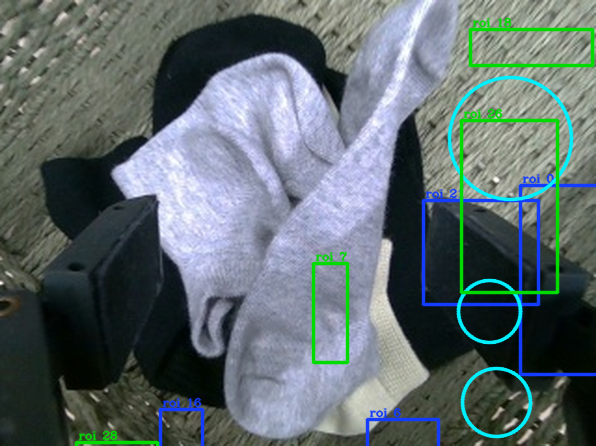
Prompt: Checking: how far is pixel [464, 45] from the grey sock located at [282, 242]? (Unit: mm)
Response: 141

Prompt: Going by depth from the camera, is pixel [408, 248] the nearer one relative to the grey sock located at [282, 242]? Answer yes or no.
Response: No

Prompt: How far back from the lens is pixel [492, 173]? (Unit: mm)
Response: 197

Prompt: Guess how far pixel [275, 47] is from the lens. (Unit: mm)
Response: 162

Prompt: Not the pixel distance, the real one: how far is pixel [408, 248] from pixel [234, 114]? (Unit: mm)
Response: 88

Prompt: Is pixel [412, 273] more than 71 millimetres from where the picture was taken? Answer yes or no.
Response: Yes

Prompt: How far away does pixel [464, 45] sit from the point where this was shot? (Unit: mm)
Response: 196

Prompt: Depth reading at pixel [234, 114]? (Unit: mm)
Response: 144

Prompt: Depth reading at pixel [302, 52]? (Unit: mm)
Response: 159

